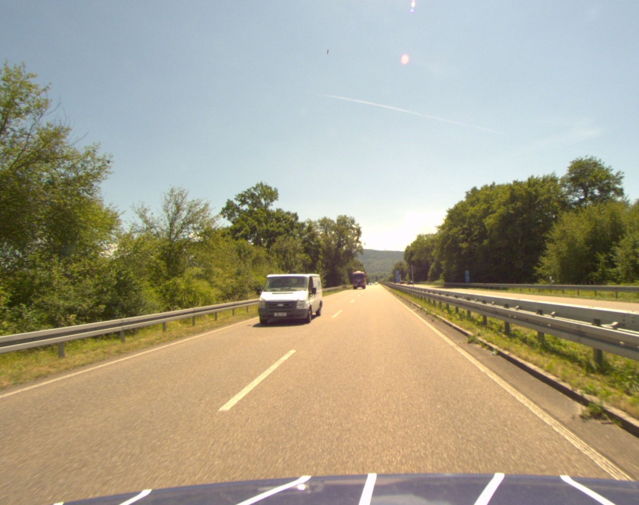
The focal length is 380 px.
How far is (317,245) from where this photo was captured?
54566mm

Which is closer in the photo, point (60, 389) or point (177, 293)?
point (60, 389)

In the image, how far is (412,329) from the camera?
473 inches

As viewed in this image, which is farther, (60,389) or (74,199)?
(74,199)

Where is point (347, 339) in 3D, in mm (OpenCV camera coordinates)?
(861, 2522, 10740)

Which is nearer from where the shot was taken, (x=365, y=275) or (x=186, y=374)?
(x=186, y=374)

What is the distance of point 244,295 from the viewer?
30.6 metres

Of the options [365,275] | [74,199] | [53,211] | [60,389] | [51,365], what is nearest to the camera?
[60,389]

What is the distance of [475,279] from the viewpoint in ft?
193

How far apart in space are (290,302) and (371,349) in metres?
5.98

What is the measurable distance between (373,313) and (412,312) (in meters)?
2.02

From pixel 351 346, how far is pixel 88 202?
14084 mm

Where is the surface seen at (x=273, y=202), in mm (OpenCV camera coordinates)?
(-7861, -9059, 72275)

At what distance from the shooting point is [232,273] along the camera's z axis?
26640 millimetres

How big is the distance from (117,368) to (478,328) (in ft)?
30.7

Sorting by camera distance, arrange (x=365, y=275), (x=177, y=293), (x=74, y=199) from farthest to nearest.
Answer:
(x=365, y=275) → (x=177, y=293) → (x=74, y=199)

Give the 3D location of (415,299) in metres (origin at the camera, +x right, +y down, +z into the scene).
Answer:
(7.24, 3.50, 27.05)

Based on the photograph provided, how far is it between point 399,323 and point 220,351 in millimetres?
6930

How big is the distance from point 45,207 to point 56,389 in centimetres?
1217

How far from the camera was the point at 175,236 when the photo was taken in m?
28.1

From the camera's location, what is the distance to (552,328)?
578 cm

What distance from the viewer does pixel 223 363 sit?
8231 mm

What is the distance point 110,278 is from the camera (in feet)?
54.3
